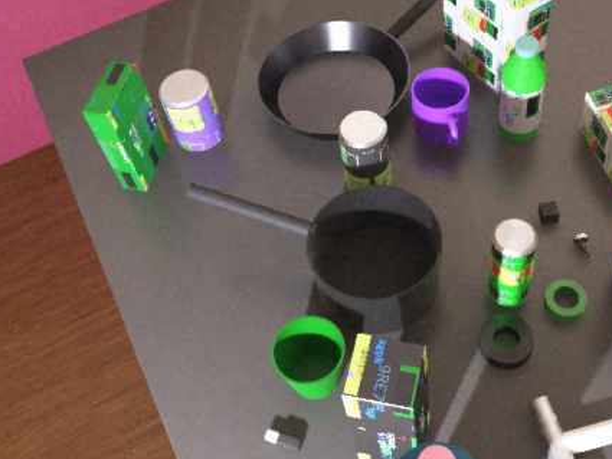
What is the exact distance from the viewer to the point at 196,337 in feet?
3.59

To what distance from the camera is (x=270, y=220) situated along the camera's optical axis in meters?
1.06

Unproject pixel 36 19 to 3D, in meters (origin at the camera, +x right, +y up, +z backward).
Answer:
(-0.644, 0.505, -1.981)

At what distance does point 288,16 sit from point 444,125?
39.5 cm

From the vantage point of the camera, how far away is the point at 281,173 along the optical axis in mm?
1222

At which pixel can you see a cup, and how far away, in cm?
(310, 356), 105.1 cm

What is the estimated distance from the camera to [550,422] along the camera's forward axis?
93.9 cm

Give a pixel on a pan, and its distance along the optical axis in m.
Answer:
[337,72], 1.313 m

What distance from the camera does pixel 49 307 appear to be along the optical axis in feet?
6.58

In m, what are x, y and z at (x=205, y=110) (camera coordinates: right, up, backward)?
(-0.147, 0.175, -1.201)

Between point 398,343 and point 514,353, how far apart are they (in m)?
0.24

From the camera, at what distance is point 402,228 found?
1.13 m

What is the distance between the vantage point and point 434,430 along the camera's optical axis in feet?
3.22

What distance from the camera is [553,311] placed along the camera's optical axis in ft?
3.35
